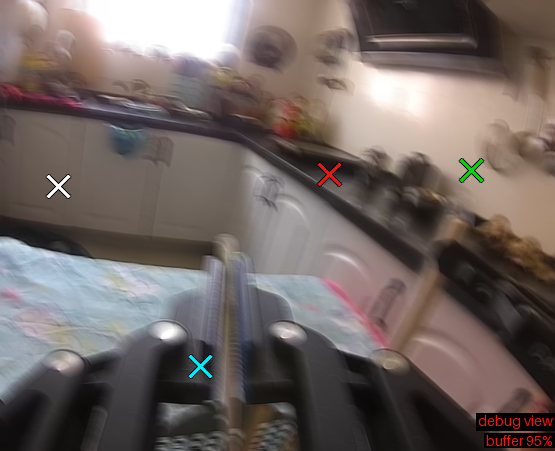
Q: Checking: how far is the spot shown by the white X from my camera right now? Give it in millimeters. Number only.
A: 1344
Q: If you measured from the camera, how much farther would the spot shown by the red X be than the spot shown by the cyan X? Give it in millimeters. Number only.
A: 1121
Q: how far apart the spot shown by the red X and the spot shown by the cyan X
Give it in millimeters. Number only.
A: 1162
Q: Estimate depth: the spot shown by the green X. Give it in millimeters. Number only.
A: 1073
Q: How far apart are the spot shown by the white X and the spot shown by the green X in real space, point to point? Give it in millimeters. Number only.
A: 1821
